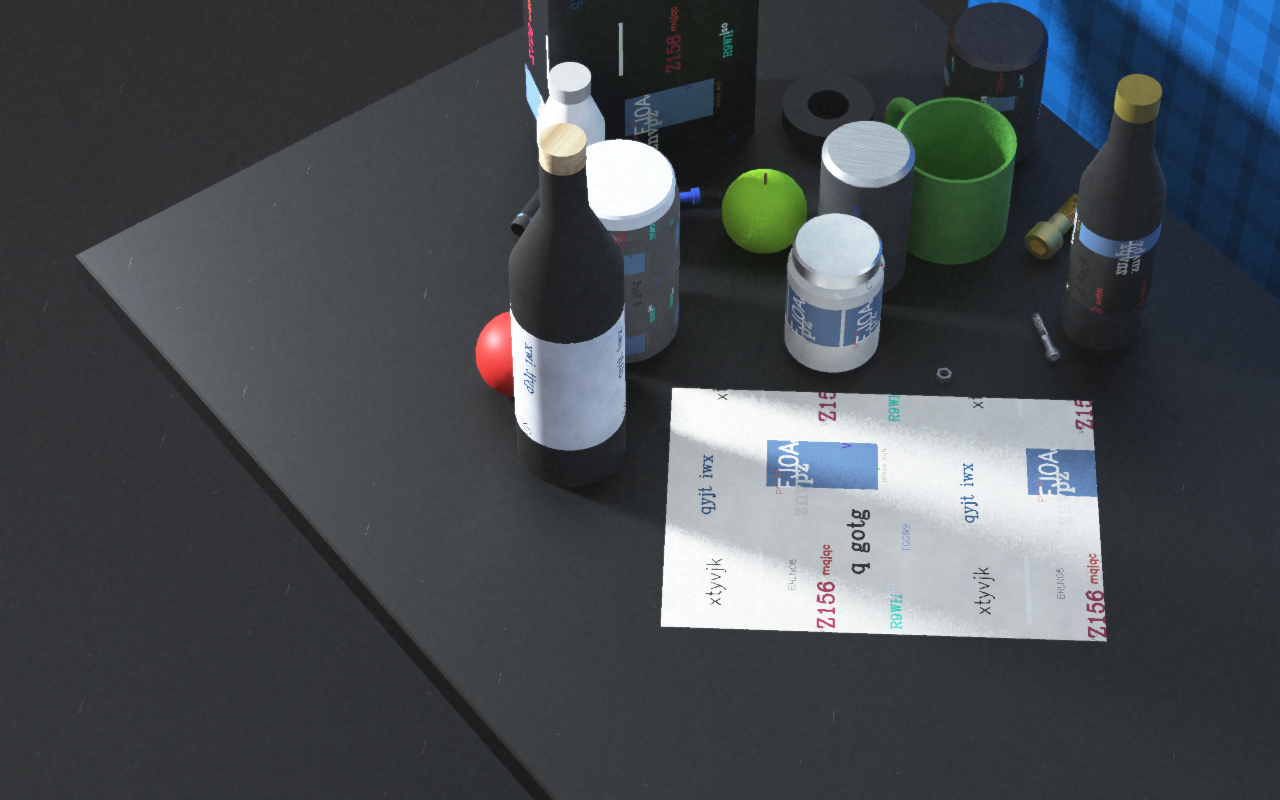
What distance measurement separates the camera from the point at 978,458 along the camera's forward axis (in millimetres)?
2212

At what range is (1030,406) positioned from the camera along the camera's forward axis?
88.31 inches

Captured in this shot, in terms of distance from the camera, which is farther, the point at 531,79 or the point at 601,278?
the point at 531,79

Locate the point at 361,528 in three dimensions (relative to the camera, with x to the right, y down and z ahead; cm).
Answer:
(-19.1, 8.8, 217.4)

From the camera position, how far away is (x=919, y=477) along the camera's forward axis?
2202mm

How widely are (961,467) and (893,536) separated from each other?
0.259 feet

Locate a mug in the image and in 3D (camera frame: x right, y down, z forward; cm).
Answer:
[957, 154], at (23.7, -18.3, 236.4)

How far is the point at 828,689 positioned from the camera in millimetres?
2086

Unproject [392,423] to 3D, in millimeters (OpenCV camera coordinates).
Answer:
(-174, 17, 2235)

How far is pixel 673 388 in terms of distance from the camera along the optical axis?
2.255 metres

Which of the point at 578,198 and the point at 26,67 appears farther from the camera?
the point at 26,67

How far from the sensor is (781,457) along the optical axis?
221.3 centimetres

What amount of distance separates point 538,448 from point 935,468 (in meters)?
0.277

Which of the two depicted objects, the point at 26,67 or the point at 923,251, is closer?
the point at 923,251

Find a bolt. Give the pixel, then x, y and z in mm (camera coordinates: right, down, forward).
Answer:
[1047, 342], at (292, -41, 2273)

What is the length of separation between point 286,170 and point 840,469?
1.643 ft

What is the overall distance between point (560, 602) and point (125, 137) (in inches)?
65.28

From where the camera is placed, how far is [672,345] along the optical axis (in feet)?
7.485

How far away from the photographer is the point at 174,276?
2326 mm
